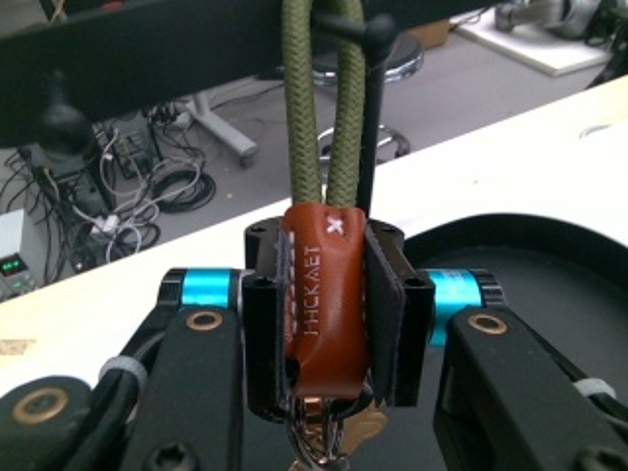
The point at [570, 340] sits 9.7 inches from the camera.
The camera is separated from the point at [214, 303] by 3.2 inches.
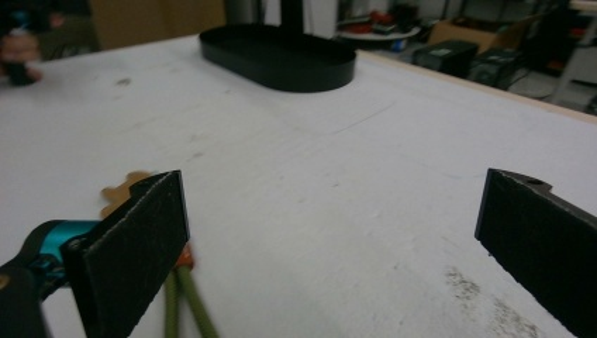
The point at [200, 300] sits 6.3 inches from the camera.
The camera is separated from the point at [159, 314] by 6.2 inches.
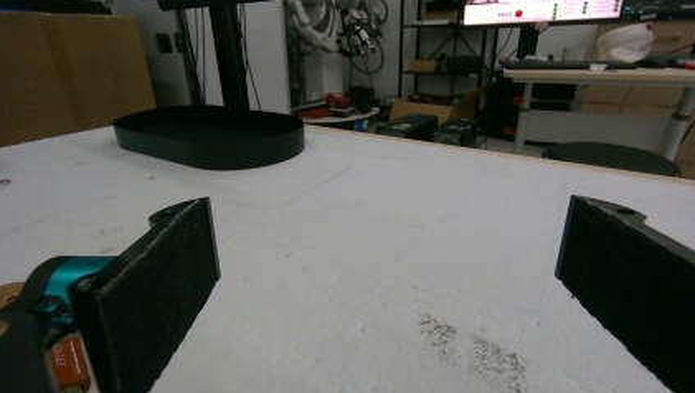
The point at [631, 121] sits 63.0 inches from the camera.
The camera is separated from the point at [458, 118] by 104.9 inches.
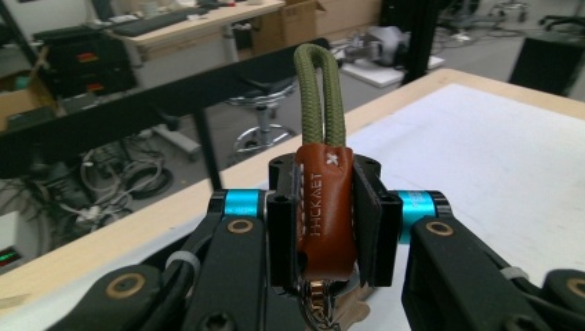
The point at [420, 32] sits 52.3 inches from the camera.
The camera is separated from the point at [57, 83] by 90.1 inches.
